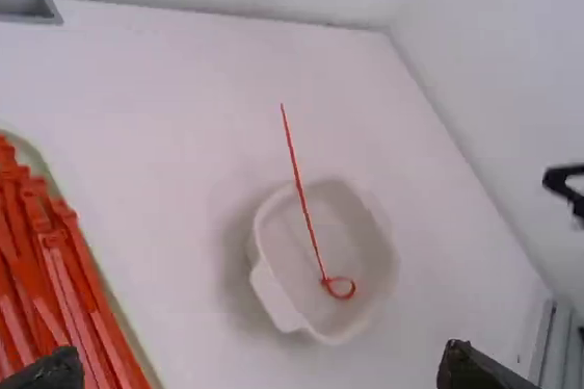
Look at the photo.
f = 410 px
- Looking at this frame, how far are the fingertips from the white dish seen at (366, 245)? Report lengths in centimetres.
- ~39.1 cm
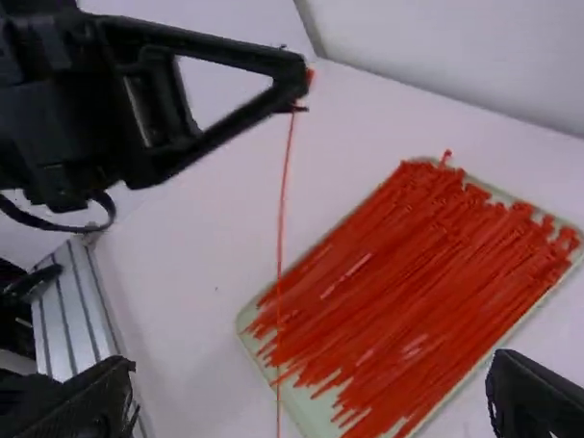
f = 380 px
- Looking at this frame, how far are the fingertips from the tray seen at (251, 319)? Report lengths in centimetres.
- ~43.8 cm
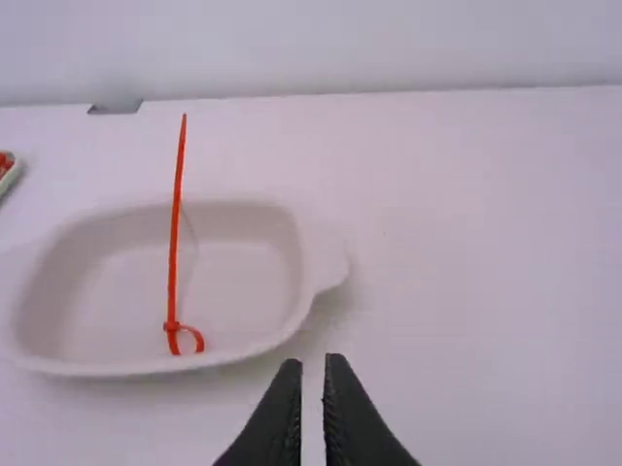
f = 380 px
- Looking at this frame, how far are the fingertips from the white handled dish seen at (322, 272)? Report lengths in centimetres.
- ~15.6 cm
